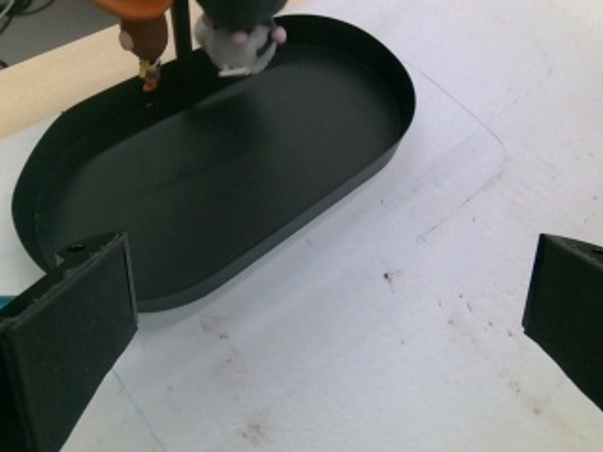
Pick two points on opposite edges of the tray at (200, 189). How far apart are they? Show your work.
Physical size ~ 29.9 cm
Edge pixels: (41, 266), (378, 41)
Apparent size = sqrt((378 - 41)**2 + (266 - 41)**2) = 405 px
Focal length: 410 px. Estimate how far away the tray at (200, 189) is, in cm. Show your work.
Distance = focal length * physical size / apparent size = 410 * 29.9 / 405 = 30.3 cm
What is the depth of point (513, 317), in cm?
27.4
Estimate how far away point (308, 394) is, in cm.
23.8
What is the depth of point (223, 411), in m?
0.229
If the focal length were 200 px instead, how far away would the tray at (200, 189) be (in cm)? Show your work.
Distance = focal length * physical size / apparent size = 200 * 29.9 / 405 = 14.8 cm
